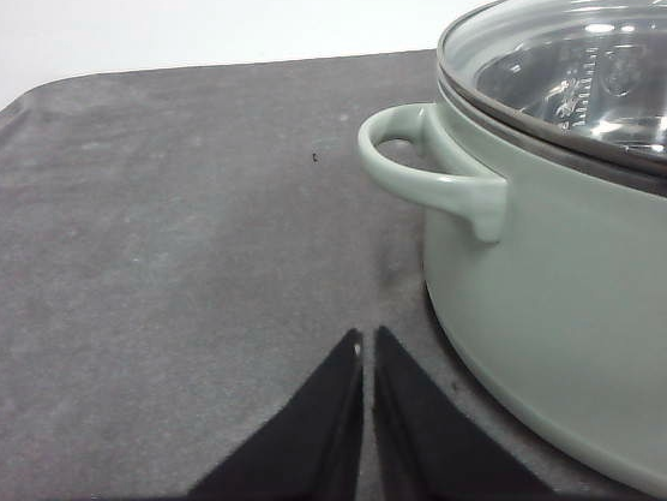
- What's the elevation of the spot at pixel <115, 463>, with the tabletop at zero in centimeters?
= 0.0
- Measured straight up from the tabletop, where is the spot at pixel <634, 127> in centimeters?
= 6.8
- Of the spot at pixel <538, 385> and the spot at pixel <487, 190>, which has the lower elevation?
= spot at pixel <538, 385>
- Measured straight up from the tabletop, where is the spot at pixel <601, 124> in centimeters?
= 7.3
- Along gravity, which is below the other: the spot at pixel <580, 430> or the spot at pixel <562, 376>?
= spot at pixel <580, 430>
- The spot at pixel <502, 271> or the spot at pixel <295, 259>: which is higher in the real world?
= spot at pixel <502, 271>
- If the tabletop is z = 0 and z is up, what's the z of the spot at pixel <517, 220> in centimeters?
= 11.5
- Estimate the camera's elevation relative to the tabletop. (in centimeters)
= 21.5
